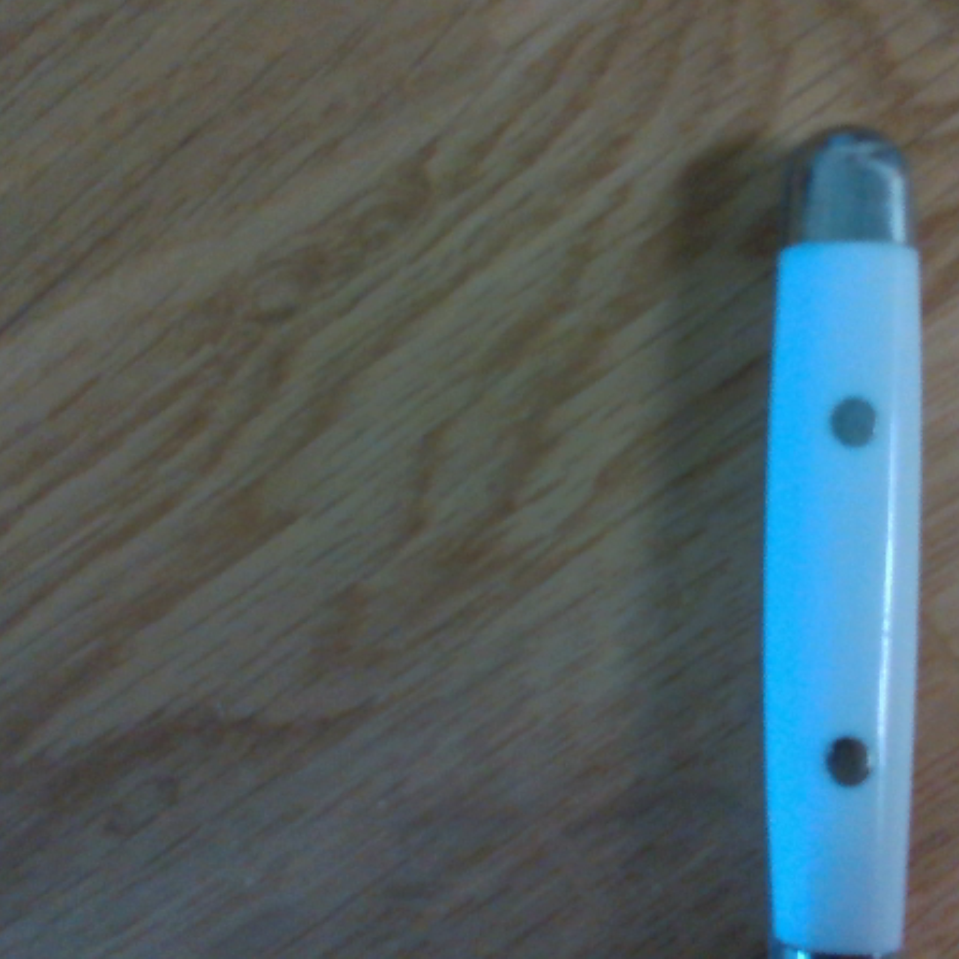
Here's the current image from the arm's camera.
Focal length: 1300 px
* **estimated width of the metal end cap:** 1.2cm
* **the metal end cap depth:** 13.6cm
